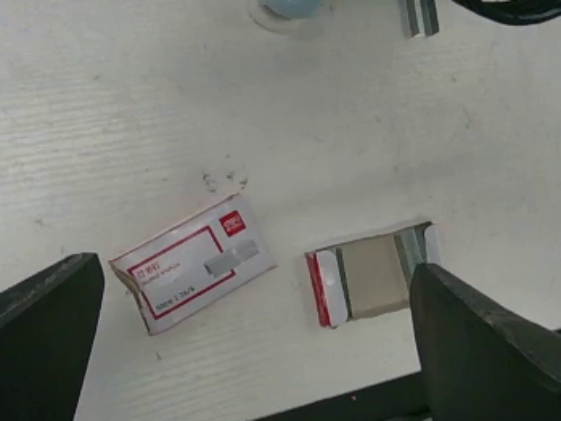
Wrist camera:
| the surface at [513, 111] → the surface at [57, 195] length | 245 mm |
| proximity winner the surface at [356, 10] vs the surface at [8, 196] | the surface at [8, 196] |
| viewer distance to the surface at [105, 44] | 295 mm |
